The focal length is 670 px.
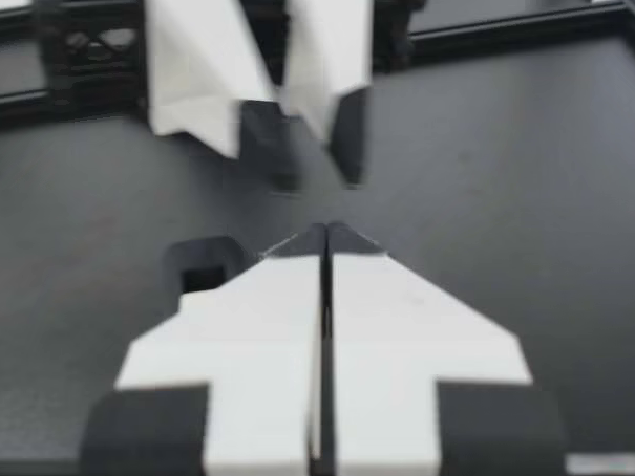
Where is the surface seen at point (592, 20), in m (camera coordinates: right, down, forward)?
(0.295, -0.234, 0.719)

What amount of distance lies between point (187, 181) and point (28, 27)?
35.2cm

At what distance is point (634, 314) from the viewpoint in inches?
17.71

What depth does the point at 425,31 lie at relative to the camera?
703mm

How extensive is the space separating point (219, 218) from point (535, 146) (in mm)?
281

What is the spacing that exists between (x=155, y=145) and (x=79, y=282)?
169 millimetres

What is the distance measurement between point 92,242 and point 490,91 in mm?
394

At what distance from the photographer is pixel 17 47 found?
2.457 feet

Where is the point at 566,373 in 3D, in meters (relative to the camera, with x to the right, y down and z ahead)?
(0.158, 0.086, 0.421)

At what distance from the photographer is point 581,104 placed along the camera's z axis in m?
0.63

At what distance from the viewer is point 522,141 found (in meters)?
0.59

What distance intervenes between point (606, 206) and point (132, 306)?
372 millimetres

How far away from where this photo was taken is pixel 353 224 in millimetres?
531

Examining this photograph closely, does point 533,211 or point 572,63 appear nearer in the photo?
point 533,211

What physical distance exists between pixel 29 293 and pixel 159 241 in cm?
10.3

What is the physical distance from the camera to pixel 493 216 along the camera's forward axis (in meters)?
0.53

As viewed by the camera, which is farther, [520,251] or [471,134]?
[471,134]

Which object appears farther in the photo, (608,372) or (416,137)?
(416,137)

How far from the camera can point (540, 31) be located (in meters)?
0.72

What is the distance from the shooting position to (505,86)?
656 mm

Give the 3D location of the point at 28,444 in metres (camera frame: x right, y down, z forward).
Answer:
(-0.180, 0.129, 0.414)

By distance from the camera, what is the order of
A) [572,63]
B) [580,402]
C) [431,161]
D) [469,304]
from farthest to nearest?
1. [572,63]
2. [431,161]
3. [469,304]
4. [580,402]

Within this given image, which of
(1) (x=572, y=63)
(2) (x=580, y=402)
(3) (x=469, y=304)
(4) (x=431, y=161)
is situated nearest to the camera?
(2) (x=580, y=402)
